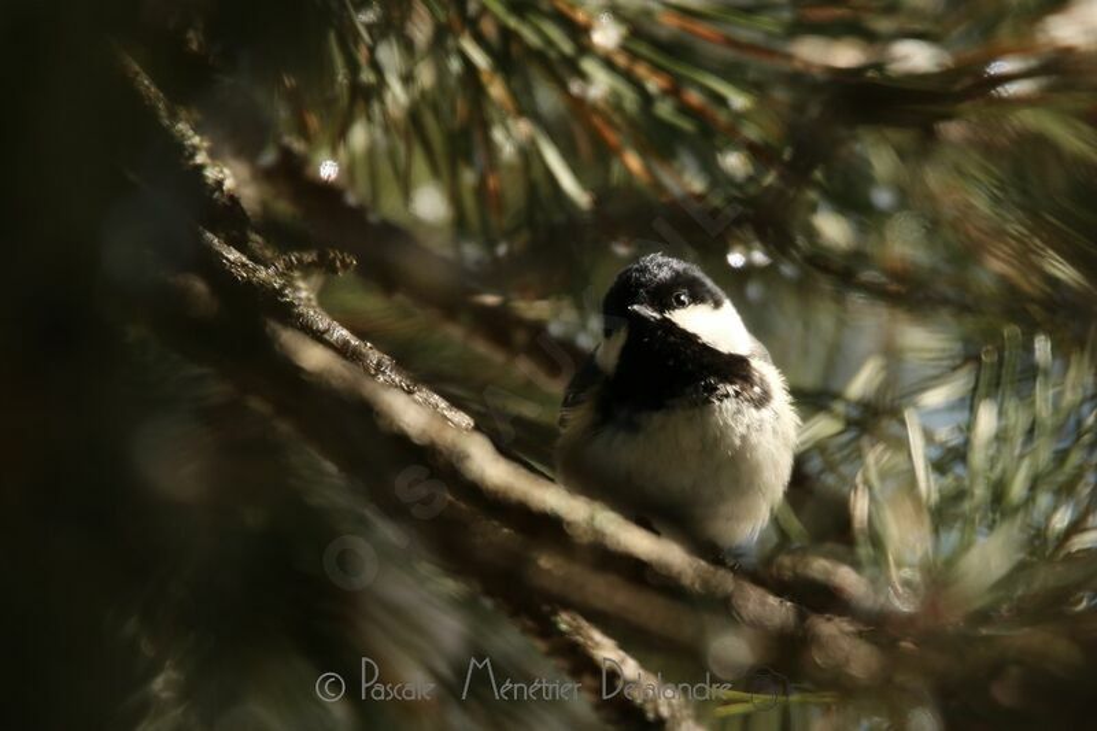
### How wide does the small bird at pixel (x=678, y=413) measure, in centimetres? Reply in plain English.
Roughly 4.5 centimetres.

### please estimate depth for the small bird at pixel (x=678, y=413)
Use centimetres. Reply in plain English.
It's about 31.6 centimetres away.

